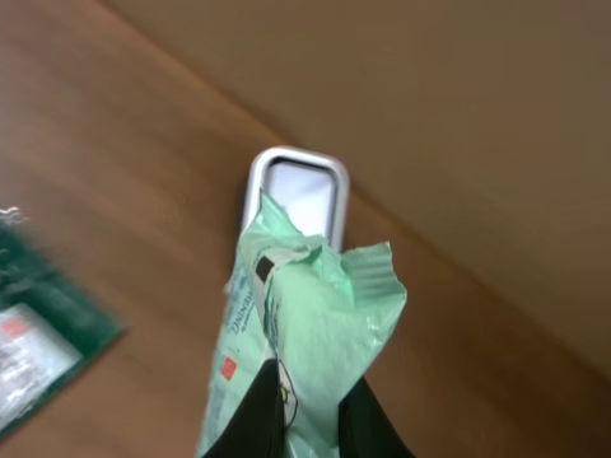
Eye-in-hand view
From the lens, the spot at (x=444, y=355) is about forty-eight centimetres away.
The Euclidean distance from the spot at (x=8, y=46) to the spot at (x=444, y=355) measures fifty-four centimetres.
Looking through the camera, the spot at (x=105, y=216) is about thirty-six centimetres away.
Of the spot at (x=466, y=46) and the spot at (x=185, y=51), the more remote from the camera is the spot at (x=185, y=51).
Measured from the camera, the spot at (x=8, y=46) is thirty-six centimetres away.
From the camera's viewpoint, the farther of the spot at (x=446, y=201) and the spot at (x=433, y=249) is the spot at (x=433, y=249).
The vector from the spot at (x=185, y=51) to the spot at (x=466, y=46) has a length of twenty-seven centimetres.
